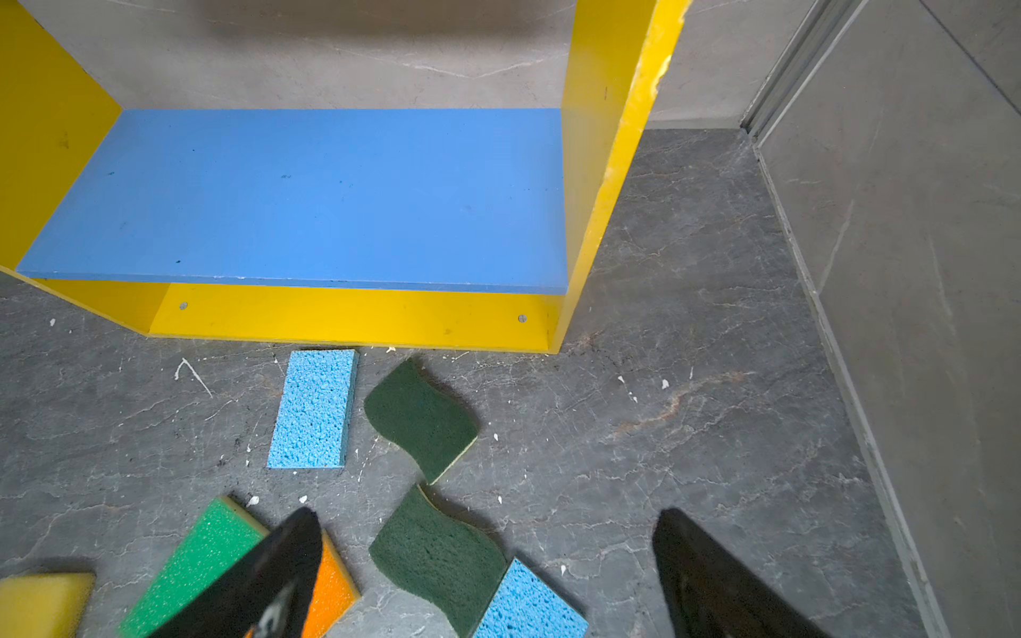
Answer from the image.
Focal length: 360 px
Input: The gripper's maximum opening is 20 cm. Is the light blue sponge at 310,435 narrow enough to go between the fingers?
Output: yes
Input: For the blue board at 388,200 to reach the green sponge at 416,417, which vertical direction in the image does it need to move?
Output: down
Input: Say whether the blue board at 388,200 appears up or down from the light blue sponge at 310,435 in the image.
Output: up
